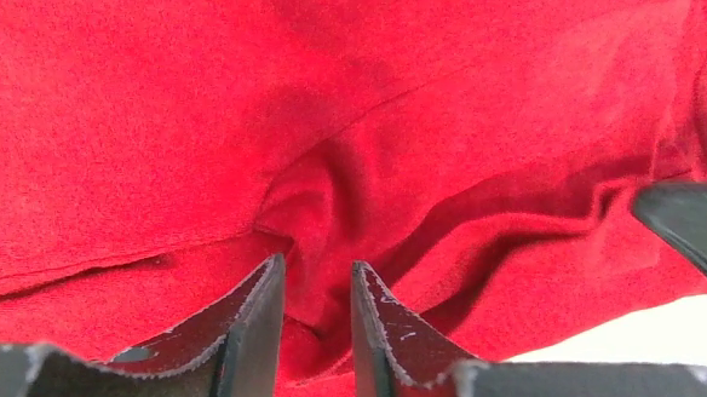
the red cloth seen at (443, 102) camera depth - 18.4 centimetres
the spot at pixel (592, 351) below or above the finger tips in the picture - below
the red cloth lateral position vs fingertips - right 4.7 centimetres
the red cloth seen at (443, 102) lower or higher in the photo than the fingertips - higher
